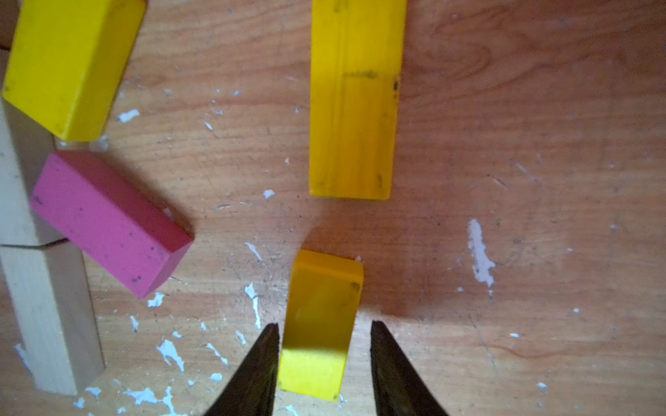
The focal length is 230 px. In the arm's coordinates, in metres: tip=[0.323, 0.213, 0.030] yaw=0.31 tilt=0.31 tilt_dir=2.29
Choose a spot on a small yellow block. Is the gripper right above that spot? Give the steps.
Small yellow block: at (325, 288)
Where the gripper would land: (327, 335)
Offset right in the image ≈ -0.001 m
Offset up in the image ≈ 0.019 m
Image right, in the arm's axes = (cos(yaw), sin(yaw)) = (cos(0.31), sin(0.31)) = (0.952, 0.305)
Image up, in the arm's axes = (-sin(yaw), cos(yaw)) = (-0.305, 0.952)
Move = offset right × image right + offset up × image up = -0.001 × (0.952, 0.305) + 0.019 × (-0.305, 0.952) = (-0.007, 0.018) m
Target = tip + move = (0.323, 0.213) + (-0.007, 0.018) = (0.316, 0.231) m
Distance to move = √((-0.007)² + 0.018²) = 0.019 m
Lined up (within 0.02 m)? 0.019 < 0.02, so yes
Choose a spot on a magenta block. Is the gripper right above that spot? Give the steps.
Magenta block: at (108, 222)
Where the gripper would land: (327, 335)
Offset right in the image ≈ -0.093 m
Offset up in the image ≈ 0.041 m
Image right, in the arm's axes = (cos(yaw), sin(yaw)) = (cos(0.31), sin(0.31)) = (0.952, 0.305)
Image up, in the arm's axes = (-sin(yaw), cos(yaw)) = (-0.305, 0.952)
Move = offset right × image right + offset up × image up = -0.093 × (0.952, 0.305) + 0.041 × (-0.305, 0.952) = (-0.101, 0.011) m
Target = tip + move = (0.323, 0.213) + (-0.101, 0.011) = (0.222, 0.224) m
Distance to move = √((-0.101)² + 0.011²) = 0.102 m
Lined up (within 0.02 m)? 0.102 ≥ 0.02, so no
